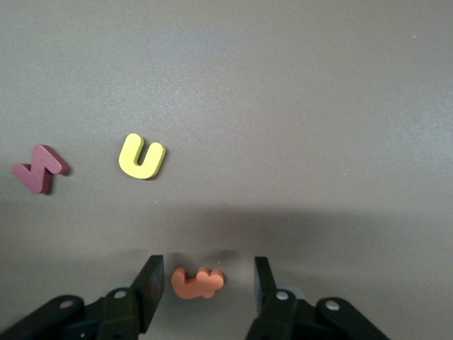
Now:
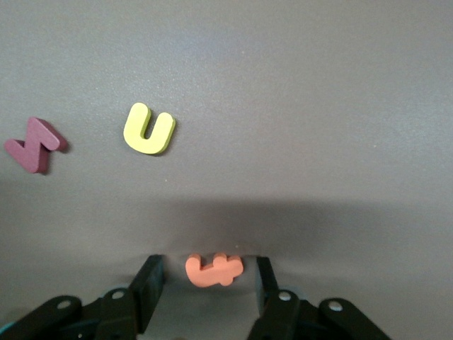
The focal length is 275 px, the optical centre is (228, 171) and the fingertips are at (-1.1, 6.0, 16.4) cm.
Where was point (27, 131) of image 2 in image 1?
[33, 156]
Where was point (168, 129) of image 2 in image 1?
[159, 157]
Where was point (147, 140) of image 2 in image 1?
[140, 166]
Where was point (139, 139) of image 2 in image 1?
[133, 166]
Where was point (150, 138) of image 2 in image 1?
[142, 164]
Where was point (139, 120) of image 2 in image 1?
[132, 148]
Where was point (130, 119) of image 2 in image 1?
[125, 148]
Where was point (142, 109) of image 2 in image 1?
[136, 139]
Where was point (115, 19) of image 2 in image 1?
[114, 58]
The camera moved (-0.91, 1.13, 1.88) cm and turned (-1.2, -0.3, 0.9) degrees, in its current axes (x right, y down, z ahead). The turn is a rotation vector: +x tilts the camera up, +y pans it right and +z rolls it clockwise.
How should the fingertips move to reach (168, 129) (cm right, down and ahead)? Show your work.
In image 1: (159, 157)
Lens distortion: small
Without the rotation = (159, 157) rotated by (1.2, 0.3, -0.9) degrees = (160, 152)
Parallax in y = 152 - 129 = 23 px
Pixels from centre = 152 - 171 = -19 px
Depth = (focal length * move down - pixels from centre * move ahead) / parallax = (275 * 1.13 - (-19) * 1.88) / 23 = (310.75 - (-35.72)) / 23 = 346.47 / 23 = 15.1 cm
Right of the camera = (x - centre x) * depth / focal length = (168 - 228) * 15.1 / 275 = -3.3 cm
Down from the camera = (y - centre y) * depth / focal length = (129 - 171) * 15.1 / 275 = -2.3 cm
Offset = (right, down, depth) - fingertips = (-3.3, -2.3, 15.1) - (-1.1, 6.0, 16.4) = (-2.2, -8.3, -1.3) cm
Is that point where the fingertips would close? no
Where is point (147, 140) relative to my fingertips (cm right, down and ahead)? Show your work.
In image 1: (140, 166)
Lens distortion: small
Without the rotation = (140, 166) rotated by (1.2, 0.3, -0.9) degrees = (141, 162)
Parallax in y = 162 - 140 = 22 px
Pixels from centre = 162 - 171 = -9 px
Depth = (focal length * move down - pixels from centre * move ahead) / parallax = (275 * 1.13 - (-9) * 1.88) / 22 = (310.75 - (-16.92)) / 22 = 327.67 / 22 = 14.9 cm
Right of the camera = (x - centre x) * depth / focal length = (147 - 228) * 14.9 / 275 = -4.4 cm
Down from the camera = (y - centre y) * depth / focal length = (140 - 171) * 14.9 / 275 = -1.7 cm
Offset = (right, down, depth) - fingertips = (-4.4, -1.7, 14.9) - (-1.1, 6.0, 16.4) = (-3.3, -7.7, -1.5) cm
Is that point where the fingertips would close? no
